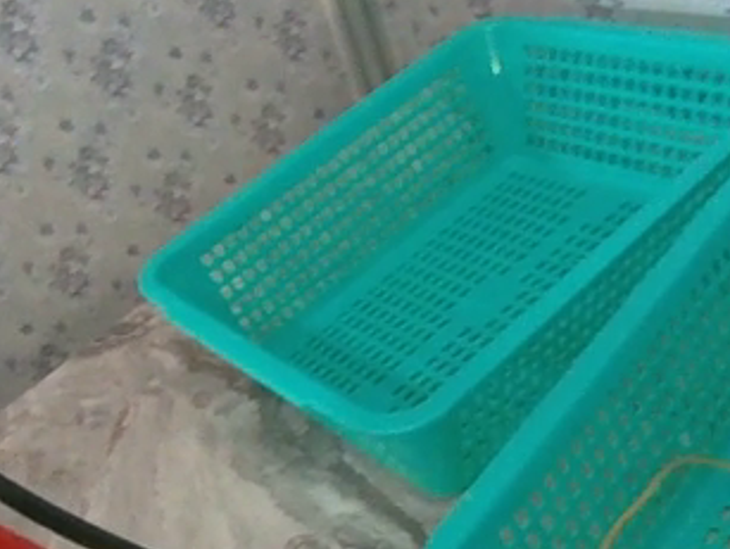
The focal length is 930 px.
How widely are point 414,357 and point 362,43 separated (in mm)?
400

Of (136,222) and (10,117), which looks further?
(136,222)

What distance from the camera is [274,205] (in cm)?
63.6

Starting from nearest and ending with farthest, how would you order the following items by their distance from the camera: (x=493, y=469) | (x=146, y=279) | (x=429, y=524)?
(x=493, y=469)
(x=429, y=524)
(x=146, y=279)

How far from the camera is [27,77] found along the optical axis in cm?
70.2

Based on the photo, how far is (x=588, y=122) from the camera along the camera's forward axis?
27.18 inches

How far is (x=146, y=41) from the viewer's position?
762 mm

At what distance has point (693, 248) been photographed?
45.9cm

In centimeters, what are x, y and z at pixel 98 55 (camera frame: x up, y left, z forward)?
(17.6, 21.4, 73.7)

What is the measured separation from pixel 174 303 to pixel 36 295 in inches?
10.43

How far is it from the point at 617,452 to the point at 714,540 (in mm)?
69

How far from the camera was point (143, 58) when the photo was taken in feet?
2.509

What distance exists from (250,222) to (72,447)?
0.205 metres

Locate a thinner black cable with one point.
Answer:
(48, 512)

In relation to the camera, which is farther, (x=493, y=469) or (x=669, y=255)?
(x=669, y=255)

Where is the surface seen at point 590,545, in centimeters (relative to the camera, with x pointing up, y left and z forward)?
(-12.1, -9.9, 41.9)

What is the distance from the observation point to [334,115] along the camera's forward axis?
3.026 ft

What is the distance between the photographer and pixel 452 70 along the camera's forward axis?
27.91 inches
